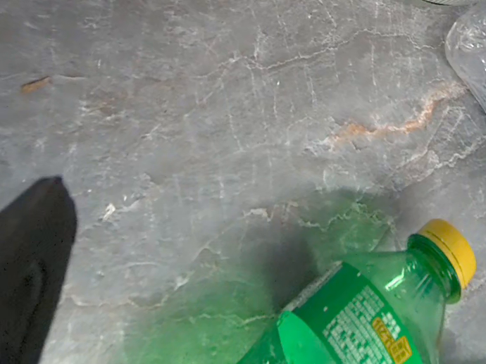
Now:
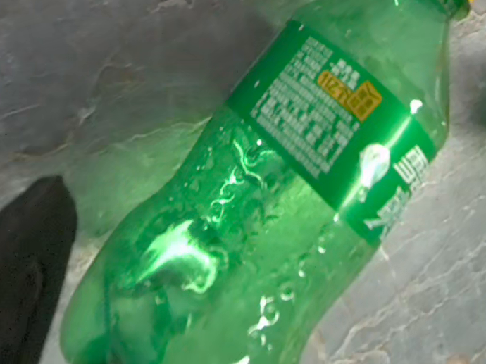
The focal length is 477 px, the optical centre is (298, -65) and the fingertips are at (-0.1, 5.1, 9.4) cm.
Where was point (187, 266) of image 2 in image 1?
out of view
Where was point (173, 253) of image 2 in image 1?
out of view
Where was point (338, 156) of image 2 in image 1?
out of view
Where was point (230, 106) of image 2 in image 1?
[302, 319]
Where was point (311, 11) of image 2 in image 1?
[361, 261]
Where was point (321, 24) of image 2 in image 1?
[374, 278]
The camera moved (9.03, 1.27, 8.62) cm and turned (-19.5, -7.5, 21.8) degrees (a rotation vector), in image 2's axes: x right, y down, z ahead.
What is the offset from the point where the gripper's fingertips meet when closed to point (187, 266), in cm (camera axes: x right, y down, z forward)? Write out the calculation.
Match in image 1: out of view, so can't triangulate
Depth by eye ≈ 11.9 cm
Right of the camera ≈ -2.8 cm
Down from the camera ≈ 7.7 cm
Offset = (right, down, depth) − fingertips = (-2.8, 7.7, 11.9) − (-0.1, 5.1, 9.4) = (-2.7, 2.6, 2.5) cm
Between the fingers? no
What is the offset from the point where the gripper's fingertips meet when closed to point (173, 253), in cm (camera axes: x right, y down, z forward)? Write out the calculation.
Match in image 1: out of view, so can't triangulate
Depth by eye ≈ 12.1 cm
Right of the camera ≈ -3.2 cm
Down from the camera ≈ 7.5 cm
Offset = (right, down, depth) − fingertips = (-3.2, 7.5, 12.1) − (-0.1, 5.1, 9.4) = (-3.1, 2.4, 2.7) cm
Between the fingers? no
